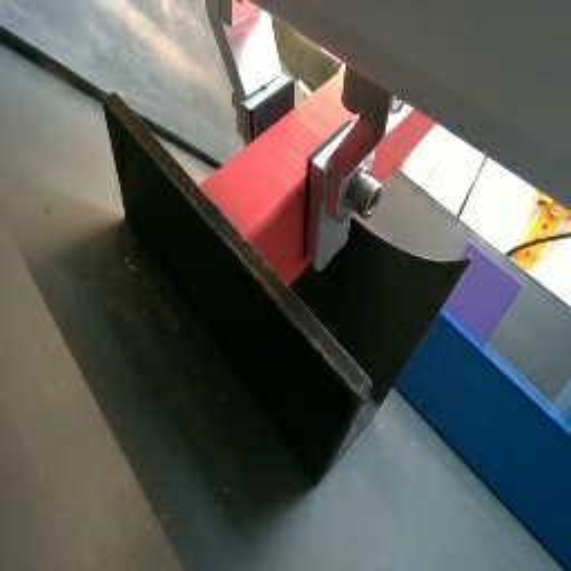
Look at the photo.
Tell me if the spot at pixel column 114, row 123 is beyond 20 cm from the camera.
Answer: No
How much deeper does the spot at pixel column 400, row 317 sit in the image than the spot at pixel column 302, row 123? I need it in centimeters. Number only.
Answer: 3.6
Estimate depth: the spot at pixel column 184, row 239. I need it in centimeters. Number only.
Answer: 11.8
what is distance of the spot at pixel column 108, row 197 to the camera
I need it in centimeters. Number only.
Answer: 16.4
What's the distance to the spot at pixel column 132, row 105 from the camera position? I need it in centimeters. Number only.
Answer: 30.1
